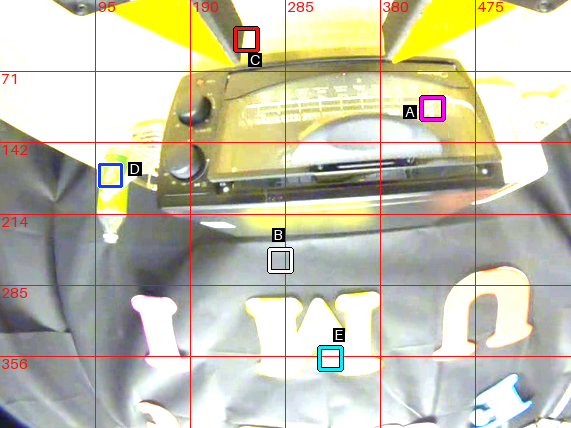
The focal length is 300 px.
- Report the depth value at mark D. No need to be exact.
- About 19 inches from the camera.
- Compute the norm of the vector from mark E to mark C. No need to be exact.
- That's roughly 32 inches.
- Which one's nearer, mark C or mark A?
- Closer: mark A
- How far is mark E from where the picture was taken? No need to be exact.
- Looks like 28 inches.
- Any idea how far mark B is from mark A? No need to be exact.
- About 23 inches.
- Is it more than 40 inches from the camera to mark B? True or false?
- False.
